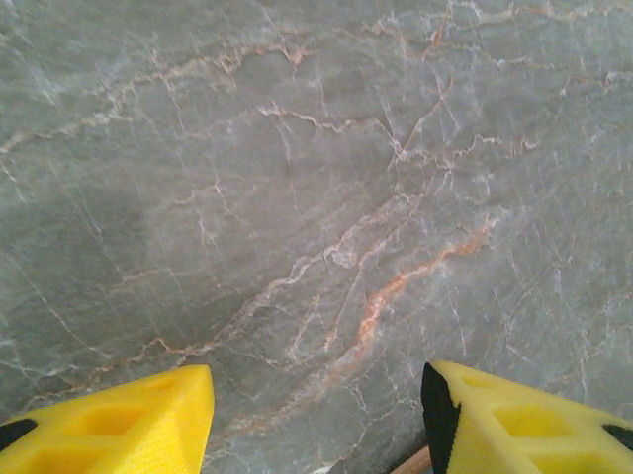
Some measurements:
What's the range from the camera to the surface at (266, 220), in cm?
12.3

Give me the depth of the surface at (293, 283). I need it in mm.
128

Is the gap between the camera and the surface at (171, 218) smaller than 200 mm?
Yes

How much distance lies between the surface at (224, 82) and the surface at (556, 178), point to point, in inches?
7.1

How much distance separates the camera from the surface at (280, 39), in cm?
12.5

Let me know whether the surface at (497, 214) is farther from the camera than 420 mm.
No

